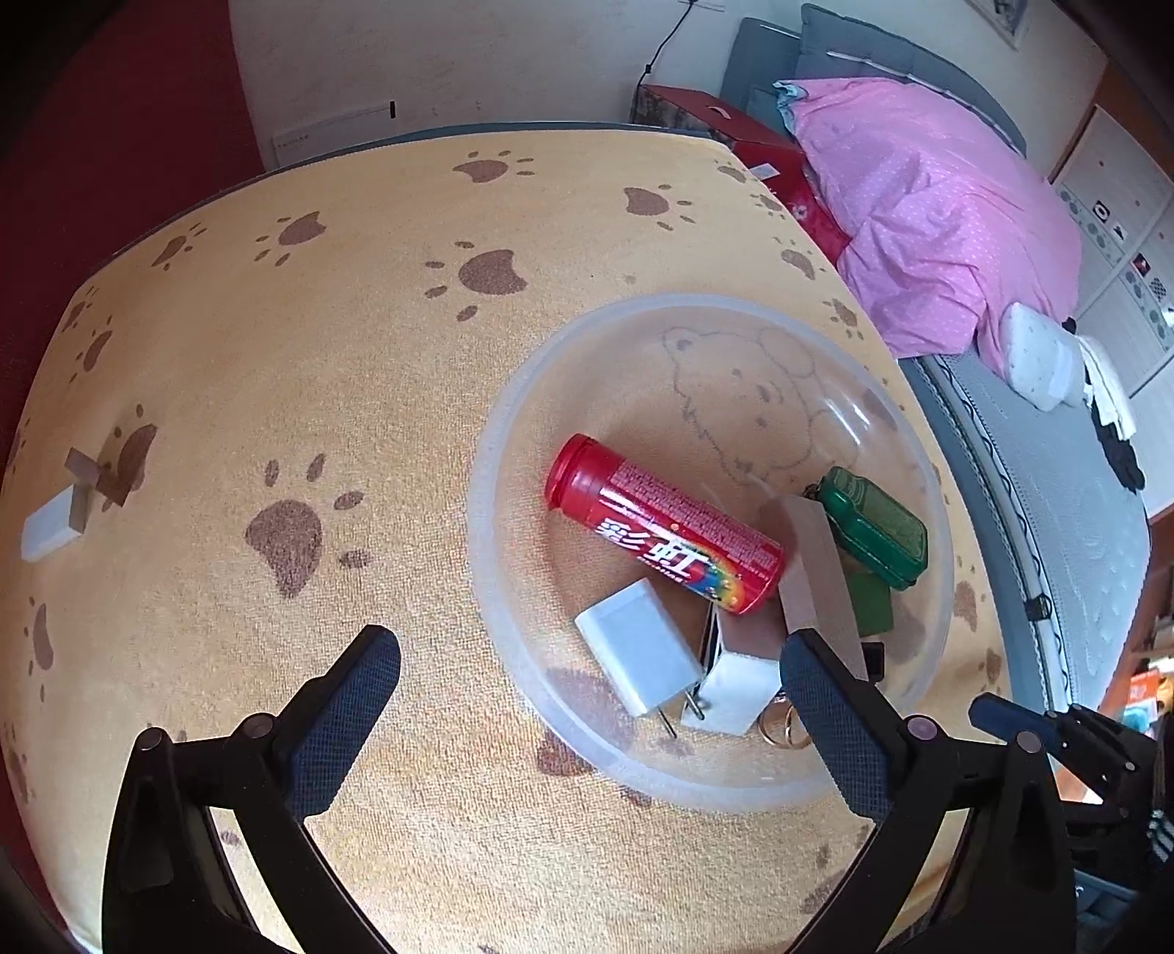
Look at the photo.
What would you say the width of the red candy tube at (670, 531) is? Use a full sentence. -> The true width of the red candy tube at (670, 531) is 2.9 centimeters.
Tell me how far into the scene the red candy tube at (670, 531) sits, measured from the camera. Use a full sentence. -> The red candy tube at (670, 531) has a depth from the camera of 15.1 centimeters.
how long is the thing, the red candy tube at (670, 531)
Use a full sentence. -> The span of the red candy tube at (670, 531) along its longest direction is 9.0 centimeters.
